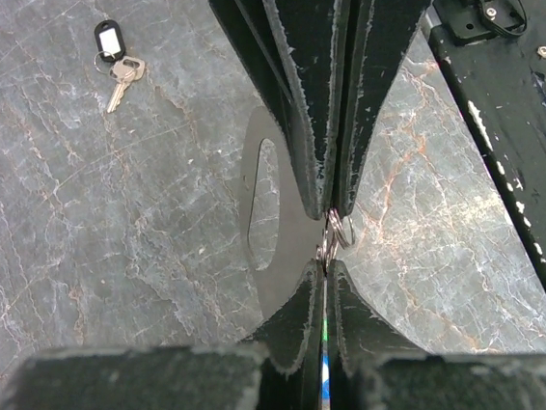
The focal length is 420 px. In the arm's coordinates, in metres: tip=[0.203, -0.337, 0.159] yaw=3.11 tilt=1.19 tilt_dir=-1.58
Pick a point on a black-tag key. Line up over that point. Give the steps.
Black-tag key: at (107, 29)
Going straight down, the gripper lands at: (341, 309)
Offset right in the picture: about -0.200 m
Offset up in the picture: about 0.241 m
Picture right, in the arm's axes = (cos(yaw), sin(yaw)) = (cos(3.11), sin(3.11)) = (-1.000, 0.032)
Picture up, in the arm's axes = (-sin(yaw), cos(yaw)) = (-0.032, -1.000)
Move = offset right * picture right + offset up * picture up = -0.200 * (-1.000, 0.032) + 0.241 * (-0.032, -1.000) = (0.192, -0.247) m
Target = tip + move = (0.203, -0.337) + (0.192, -0.247) = (0.395, -0.584) m
Length of the move = sqrt(0.192^2 + (-0.247)^2) = 0.313 m
Lined up already (within 0.02 m)? 0.313 >= 0.02, so no
